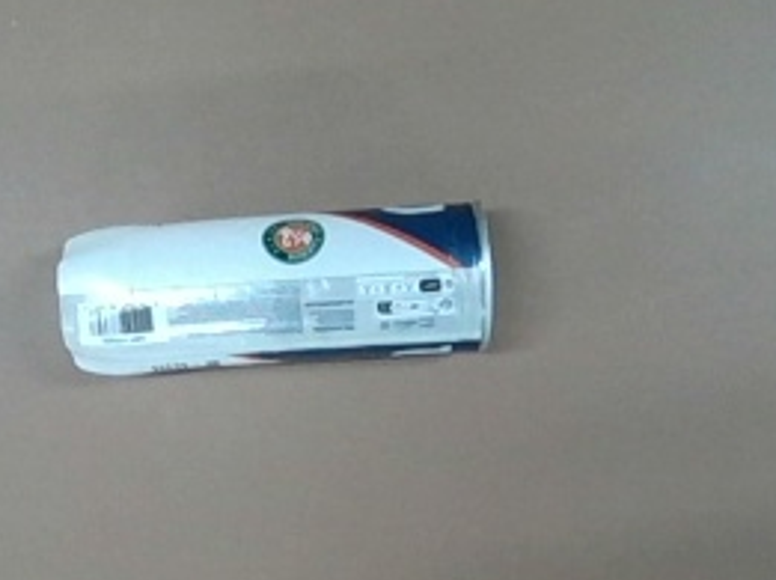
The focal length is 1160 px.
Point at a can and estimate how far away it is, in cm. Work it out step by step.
Position in the image: (304, 287)
Endpoints: (61, 302), (492, 275)
Size in the image = sqrt((492 - 61)**2 + (302 - 275)**2) = 432 px
Physical size ~ 20.8 cm
Depth = focal length * physical size / size in the image = 1160 * 20.8 / 432 = 55.9 cm
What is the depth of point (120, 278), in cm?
56.0
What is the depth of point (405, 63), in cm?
60.9
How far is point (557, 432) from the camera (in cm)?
62.6
